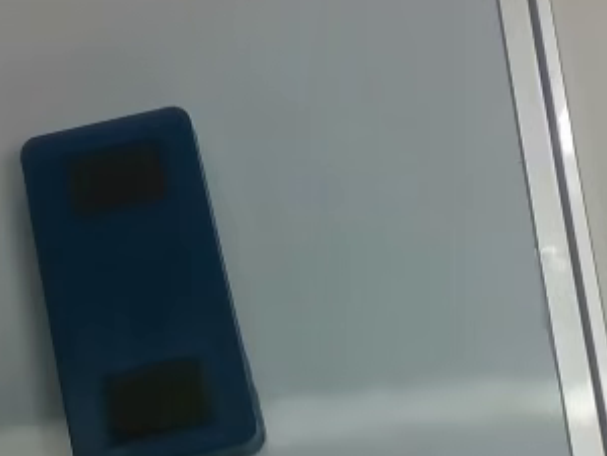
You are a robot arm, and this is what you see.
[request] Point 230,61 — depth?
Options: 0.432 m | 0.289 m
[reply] 0.432 m
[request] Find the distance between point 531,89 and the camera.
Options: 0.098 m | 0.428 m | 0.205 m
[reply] 0.428 m
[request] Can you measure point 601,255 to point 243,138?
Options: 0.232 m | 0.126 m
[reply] 0.126 m
